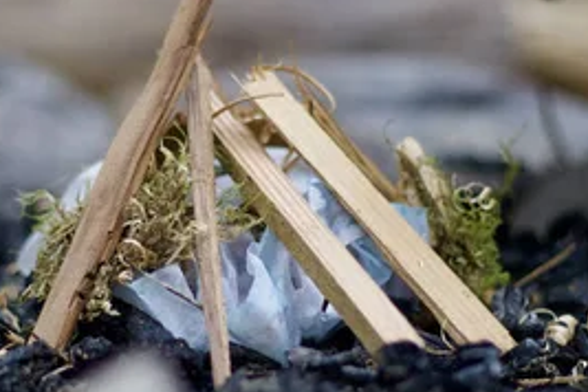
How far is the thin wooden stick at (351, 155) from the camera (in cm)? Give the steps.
Endpoints: (308, 102), (396, 199)
Real span ≈ 4.3 cm
Apparent span = √((396 - 308)² + (199 - 102)²) = 131 px
Focal length ≈ 2570 px
Distance = focal length · real span / apparent span = 2570 · 4.3 / 131 = 84.4 cm
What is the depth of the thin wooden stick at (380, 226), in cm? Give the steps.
Endpoints: (250, 73), (502, 351)
Real span ≈ 11.8 cm
Apparent span = √((502 - 250)² + (351 - 73)²) = 375 px
Distance = focal length · real span / apparent span = 2570 · 11.8 / 375 = 80.9 cm
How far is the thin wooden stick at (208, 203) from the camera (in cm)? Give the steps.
Endpoints: (196, 59), (218, 389)
Real span ≈ 10.2 cm
Apparent span = √((218 - 196)² + (389 - 59)²) = 331 px
Distance = focal length · real span / apparent span = 2570 · 10.2 / 331 = 79.2 cm
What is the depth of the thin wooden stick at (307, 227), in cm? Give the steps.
Endpoints: (196, 62), (421, 346)
Real span ≈ 11.1 cm
Apparent span = √((421 - 196)² + (346 - 62)²) = 362 px
Distance = focal length · real span / apparent span = 2570 · 11.1 / 362 = 78.8 cm
